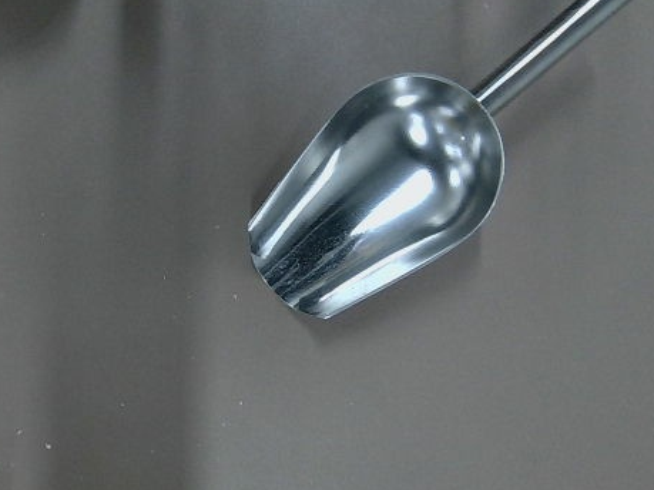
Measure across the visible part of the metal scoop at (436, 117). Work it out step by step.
Real span: about 7.9 cm
Opposite edges: (395, 76), (501, 182)
Apparent span = sqrt((501 - 395)^2 + (182 - 76)^2) = 150 px
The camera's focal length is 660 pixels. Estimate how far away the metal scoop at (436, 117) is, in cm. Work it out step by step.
Depth = focal length * real span / apparent span = 660 * 7.9 / 150 = 34.8 cm
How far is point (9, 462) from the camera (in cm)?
39.3
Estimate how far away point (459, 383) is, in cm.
38.2
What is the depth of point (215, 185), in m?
0.390
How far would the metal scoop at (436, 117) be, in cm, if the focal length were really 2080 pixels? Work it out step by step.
Depth = focal length * real span / apparent span = 2080 * 7.9 / 150 = 109.5 cm
